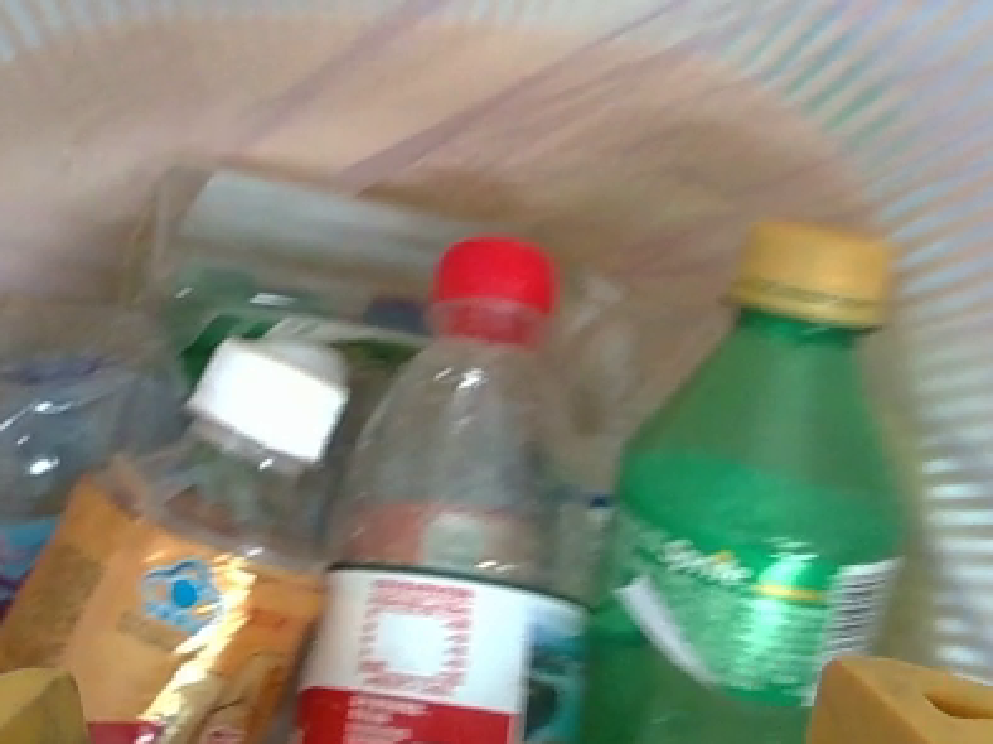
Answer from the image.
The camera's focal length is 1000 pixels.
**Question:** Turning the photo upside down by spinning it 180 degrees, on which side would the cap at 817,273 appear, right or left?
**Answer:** left

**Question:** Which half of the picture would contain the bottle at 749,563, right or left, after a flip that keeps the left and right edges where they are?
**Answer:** right

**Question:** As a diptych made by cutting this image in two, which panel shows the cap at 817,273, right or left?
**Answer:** right

